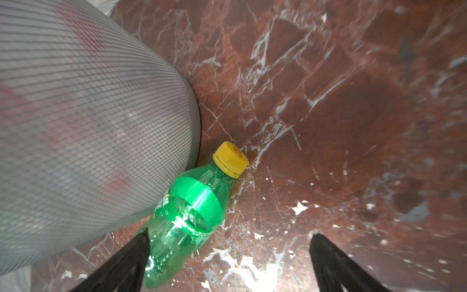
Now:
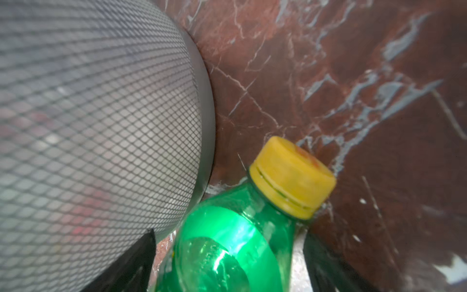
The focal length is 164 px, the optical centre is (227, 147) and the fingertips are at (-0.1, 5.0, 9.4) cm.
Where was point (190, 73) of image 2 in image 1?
[187, 104]
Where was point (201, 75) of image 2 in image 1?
[194, 106]
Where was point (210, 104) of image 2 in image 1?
[198, 124]
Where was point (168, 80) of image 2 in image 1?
[175, 108]
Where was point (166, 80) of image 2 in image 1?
[174, 108]
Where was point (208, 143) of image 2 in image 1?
[195, 146]
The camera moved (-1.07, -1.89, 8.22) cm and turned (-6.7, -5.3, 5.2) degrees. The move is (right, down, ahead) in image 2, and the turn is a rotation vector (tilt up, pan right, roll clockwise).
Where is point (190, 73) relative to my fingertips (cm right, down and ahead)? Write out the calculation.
In image 1: (187, 104)
Lens distortion: small, but non-square pixels can throw off triangulation
Depth by eye ≈ 10.8 cm
Right of the camera ≈ -2.4 cm
Down from the camera ≈ -4.5 cm
Offset = (right, down, depth) - fingertips = (-2.4, -4.5, 10.8) - (-0.1, 5.0, 9.4) = (-2.3, -9.5, 1.4) cm
If I closed now, would that point be between the fingertips? no
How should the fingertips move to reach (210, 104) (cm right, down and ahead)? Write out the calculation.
In image 1: (198, 124)
Lens distortion: small
Corrected for the turn = (198, 124) rotated by (6.7, 5.3, -5.2) degrees = (210, 107)
Parallax in y = 107 - 104 = 3 px, too small to triangulate
Depth by eye ≈ 11.9 cm
Right of the camera ≈ -1.2 cm
Down from the camera ≈ -2.9 cm
Offset = (right, down, depth) - fingertips = (-1.2, -2.9, 11.9) - (-0.1, 5.0, 9.4) = (-1.1, -7.9, 2.5) cm
If I closed now, would that point be between the fingertips? no
